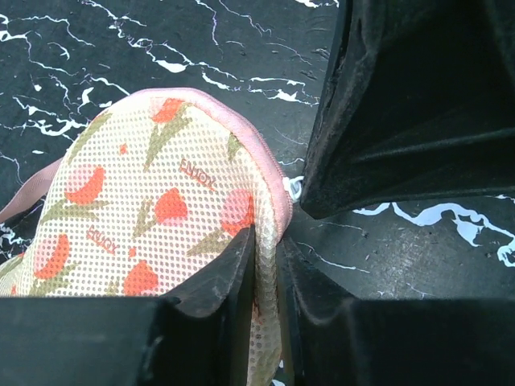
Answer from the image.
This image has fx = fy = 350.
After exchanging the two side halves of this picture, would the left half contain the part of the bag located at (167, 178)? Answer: no
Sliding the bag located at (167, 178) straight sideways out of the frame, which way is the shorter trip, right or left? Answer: left
